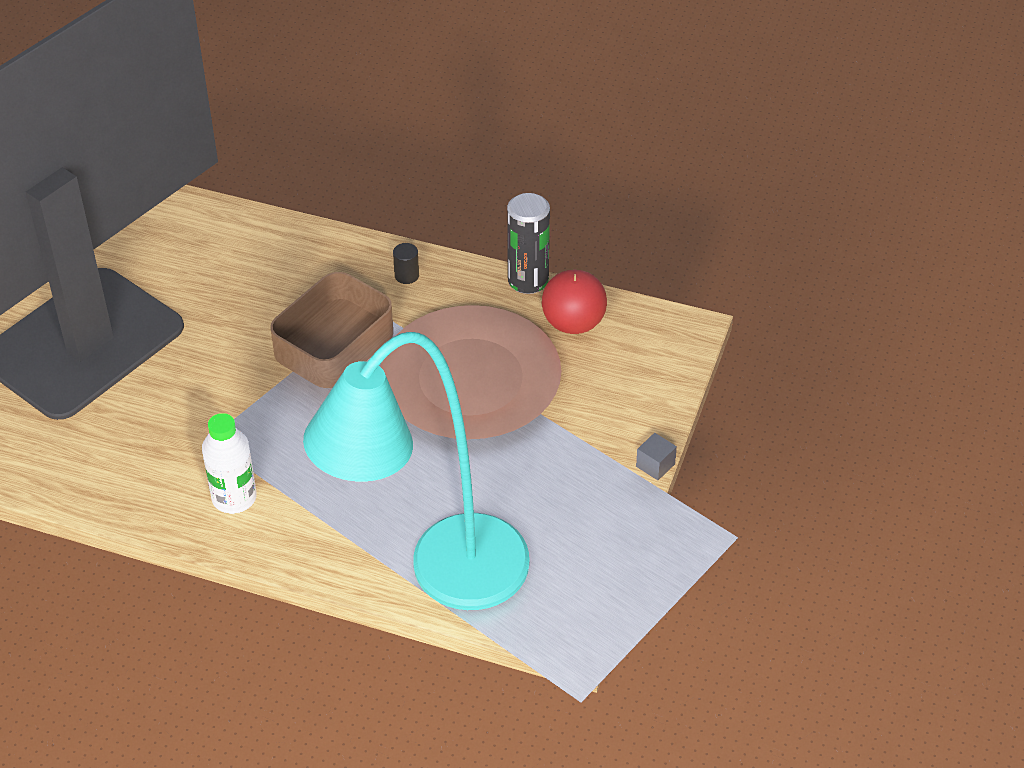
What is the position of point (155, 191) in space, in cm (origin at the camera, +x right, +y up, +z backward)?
(-44.2, 23.9, -235.9)

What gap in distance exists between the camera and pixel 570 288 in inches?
92.85

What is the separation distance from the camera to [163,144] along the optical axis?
2.327 meters

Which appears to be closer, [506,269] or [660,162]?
[506,269]

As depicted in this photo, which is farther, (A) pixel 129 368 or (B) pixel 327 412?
(A) pixel 129 368

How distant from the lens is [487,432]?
228.0 centimetres

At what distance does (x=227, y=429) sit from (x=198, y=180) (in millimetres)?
1772

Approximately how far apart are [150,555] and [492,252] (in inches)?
62.84

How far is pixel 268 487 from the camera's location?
2243mm

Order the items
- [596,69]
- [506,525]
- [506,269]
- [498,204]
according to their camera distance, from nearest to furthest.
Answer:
[506,525]
[506,269]
[498,204]
[596,69]

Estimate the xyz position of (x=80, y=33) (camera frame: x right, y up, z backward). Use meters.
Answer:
(-0.481, 0.391, -2.122)

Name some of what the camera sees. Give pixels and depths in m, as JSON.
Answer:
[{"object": "can", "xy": [528, 242], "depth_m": 2.383}, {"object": "plate", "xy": [483, 368], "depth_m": 2.363}]

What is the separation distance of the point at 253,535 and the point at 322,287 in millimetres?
373

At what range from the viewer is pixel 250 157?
3.861 metres

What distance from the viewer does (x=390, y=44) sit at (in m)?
4.106

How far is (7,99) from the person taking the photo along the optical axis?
2083 mm

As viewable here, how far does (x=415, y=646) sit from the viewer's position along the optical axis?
3.066 metres

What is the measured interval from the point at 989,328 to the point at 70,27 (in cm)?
200.5
